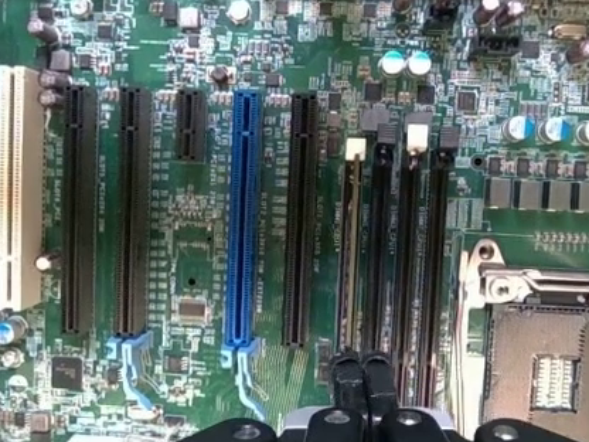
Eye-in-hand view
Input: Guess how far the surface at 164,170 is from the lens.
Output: roughly 20.8 cm
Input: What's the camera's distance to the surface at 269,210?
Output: roughly 20.6 cm
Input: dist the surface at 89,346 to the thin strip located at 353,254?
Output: roughly 10.6 cm
